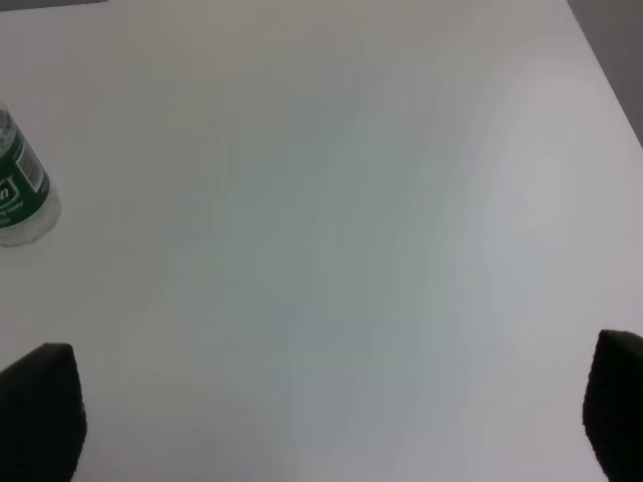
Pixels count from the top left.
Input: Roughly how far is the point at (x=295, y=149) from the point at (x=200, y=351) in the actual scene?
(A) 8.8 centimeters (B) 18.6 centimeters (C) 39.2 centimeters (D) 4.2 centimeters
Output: (B)
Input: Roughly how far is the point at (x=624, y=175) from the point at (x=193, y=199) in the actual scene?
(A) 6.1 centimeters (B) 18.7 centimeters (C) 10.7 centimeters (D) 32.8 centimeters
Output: (D)
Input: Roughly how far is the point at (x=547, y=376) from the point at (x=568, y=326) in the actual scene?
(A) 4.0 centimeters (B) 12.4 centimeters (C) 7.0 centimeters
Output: (A)
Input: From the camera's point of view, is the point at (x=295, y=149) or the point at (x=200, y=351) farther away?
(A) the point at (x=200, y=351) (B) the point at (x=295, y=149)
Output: (B)
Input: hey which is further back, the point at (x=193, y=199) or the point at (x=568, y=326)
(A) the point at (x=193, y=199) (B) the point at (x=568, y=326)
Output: (A)
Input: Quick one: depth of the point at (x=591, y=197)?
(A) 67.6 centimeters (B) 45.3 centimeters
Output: (B)
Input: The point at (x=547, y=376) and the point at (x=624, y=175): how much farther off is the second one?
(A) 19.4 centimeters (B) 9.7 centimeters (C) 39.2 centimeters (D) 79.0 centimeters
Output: (B)
